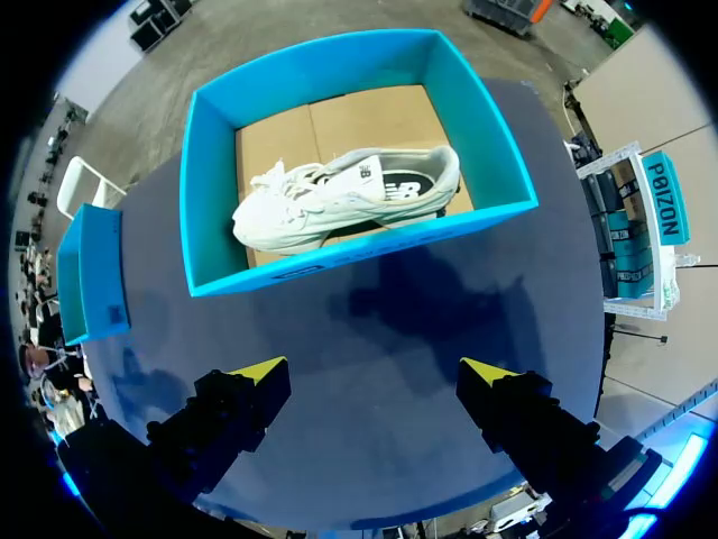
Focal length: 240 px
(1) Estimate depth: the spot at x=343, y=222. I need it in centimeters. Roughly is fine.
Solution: about 25cm
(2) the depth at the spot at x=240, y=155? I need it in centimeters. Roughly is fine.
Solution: about 32cm
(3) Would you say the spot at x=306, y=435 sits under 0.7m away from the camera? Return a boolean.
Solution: true
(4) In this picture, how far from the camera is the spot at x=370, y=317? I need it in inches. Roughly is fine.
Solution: about 13in
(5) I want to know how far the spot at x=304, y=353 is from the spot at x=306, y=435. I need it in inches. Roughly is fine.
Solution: about 6in
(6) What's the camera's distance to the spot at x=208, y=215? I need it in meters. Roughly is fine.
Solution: about 0.23m
